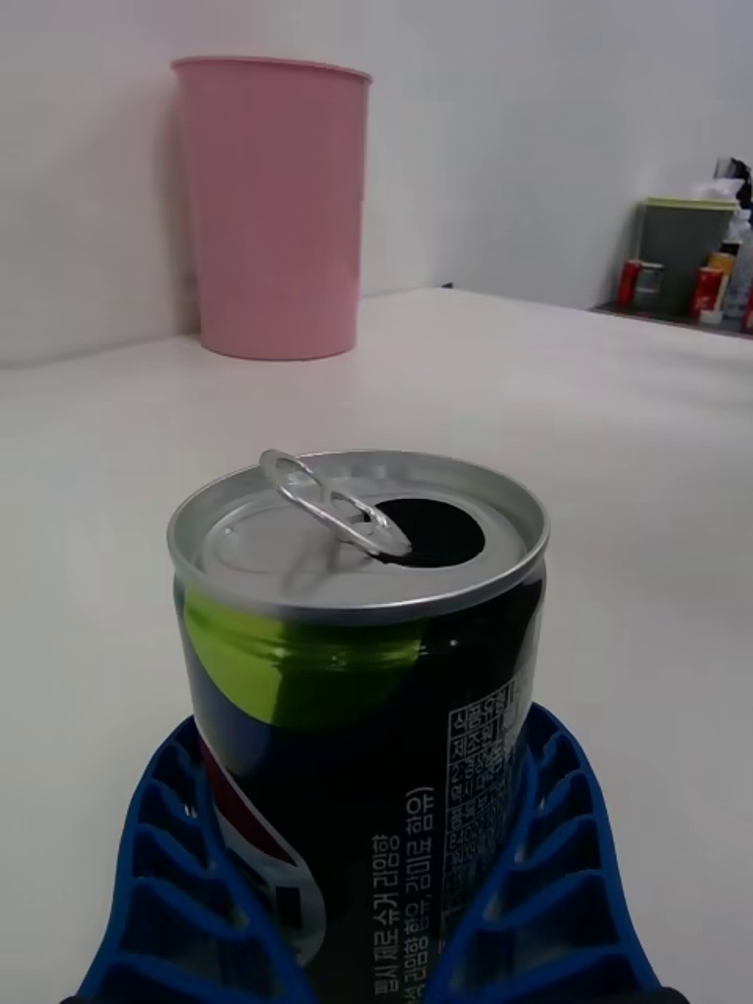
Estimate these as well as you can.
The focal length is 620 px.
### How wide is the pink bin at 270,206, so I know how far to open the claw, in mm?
Approx. 150 mm

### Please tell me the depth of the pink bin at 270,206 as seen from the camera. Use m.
Approx. 0.494 m

